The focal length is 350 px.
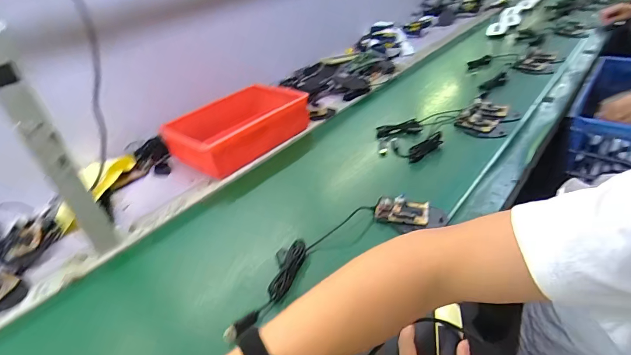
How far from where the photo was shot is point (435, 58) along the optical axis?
1150mm

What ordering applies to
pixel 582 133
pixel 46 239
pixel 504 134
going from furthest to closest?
1. pixel 582 133
2. pixel 504 134
3. pixel 46 239

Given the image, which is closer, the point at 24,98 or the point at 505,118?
the point at 24,98

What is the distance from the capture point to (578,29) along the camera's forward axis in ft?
3.857

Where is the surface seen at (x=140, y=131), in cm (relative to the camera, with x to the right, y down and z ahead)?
(-79.5, -21.0, 160.9)

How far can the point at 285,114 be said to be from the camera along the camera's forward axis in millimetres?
770

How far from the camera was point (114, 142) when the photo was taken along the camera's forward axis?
5.182 feet

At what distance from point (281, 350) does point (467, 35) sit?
55.31 inches

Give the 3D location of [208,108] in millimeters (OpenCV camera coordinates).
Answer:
(-259, -166, 857)

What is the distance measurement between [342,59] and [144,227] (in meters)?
0.820

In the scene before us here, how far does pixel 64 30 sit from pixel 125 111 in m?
1.028

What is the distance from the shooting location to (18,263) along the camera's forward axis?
56.6cm

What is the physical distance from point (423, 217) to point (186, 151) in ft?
1.532

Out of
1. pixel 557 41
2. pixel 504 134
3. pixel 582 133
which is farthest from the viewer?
pixel 557 41

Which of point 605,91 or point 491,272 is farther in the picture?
point 605,91

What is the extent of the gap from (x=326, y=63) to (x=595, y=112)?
0.834m

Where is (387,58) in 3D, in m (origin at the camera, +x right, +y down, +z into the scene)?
(0.237, -0.392, 1.166)

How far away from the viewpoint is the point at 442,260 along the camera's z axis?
0.288m

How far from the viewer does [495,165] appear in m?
0.640

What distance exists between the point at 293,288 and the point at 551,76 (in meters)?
0.906

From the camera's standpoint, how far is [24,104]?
0.435 m

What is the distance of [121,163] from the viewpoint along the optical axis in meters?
0.734

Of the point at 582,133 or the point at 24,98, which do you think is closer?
the point at 24,98
